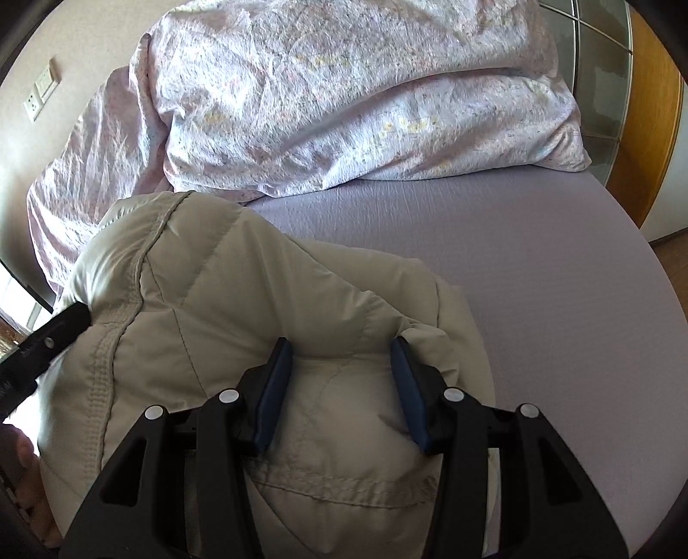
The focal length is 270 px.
[request] depth of point (441, 347)
In cm, please. Round it.
[reply] 11 centimetres.
[request] Depth of point (212, 210) from the viewer in cm? Round it.
[reply] 12 centimetres.
[request] how much farther is point (417, 282) compared to point (143, 385)
In cm, please. Round it.
[reply] 6 centimetres.
[request] does point (295, 337) sit closer to the lens than point (195, 158) does
[reply] Yes.
